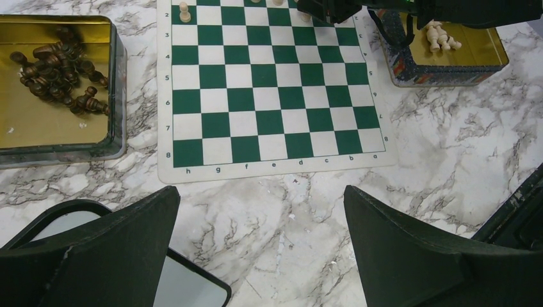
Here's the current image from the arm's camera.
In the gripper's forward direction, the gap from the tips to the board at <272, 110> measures 22 cm.
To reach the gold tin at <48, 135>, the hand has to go left.
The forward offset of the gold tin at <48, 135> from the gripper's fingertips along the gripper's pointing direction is 16 cm.
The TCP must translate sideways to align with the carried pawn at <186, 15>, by 12 cm left.
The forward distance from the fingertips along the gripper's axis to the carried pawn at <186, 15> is 35 cm.
